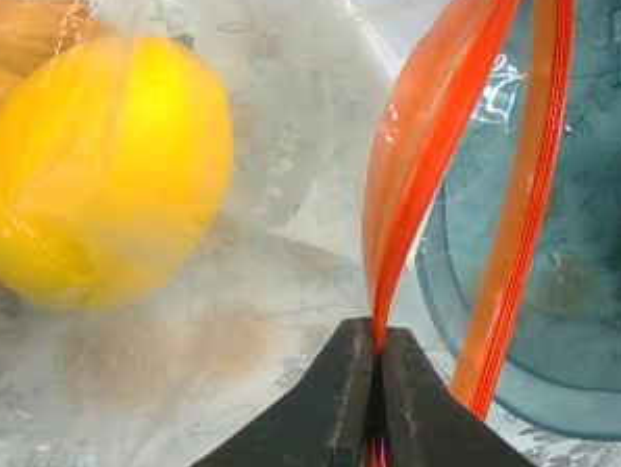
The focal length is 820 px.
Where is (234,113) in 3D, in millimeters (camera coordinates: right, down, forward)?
(-27, -44, 307)

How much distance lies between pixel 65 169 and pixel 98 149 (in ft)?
0.03

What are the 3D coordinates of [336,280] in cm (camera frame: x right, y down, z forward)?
(1.1, 1.8, 32.0)

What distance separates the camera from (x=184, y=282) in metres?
0.31

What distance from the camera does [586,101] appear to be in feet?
1.14

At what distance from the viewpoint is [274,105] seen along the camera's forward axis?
31.1cm

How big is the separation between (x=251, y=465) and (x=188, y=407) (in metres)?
0.23

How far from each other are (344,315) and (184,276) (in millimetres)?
64

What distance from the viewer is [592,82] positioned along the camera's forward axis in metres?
0.35

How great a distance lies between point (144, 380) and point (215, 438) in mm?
35

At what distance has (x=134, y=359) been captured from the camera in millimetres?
302

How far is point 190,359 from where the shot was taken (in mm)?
307

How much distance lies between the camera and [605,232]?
1.153 feet

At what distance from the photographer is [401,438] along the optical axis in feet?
0.30

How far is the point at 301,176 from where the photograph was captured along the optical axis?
0.32m

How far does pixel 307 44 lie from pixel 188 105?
0.302 ft

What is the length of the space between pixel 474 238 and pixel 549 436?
0.10 meters

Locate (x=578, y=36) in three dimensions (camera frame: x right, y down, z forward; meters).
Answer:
(0.115, -0.085, 0.343)
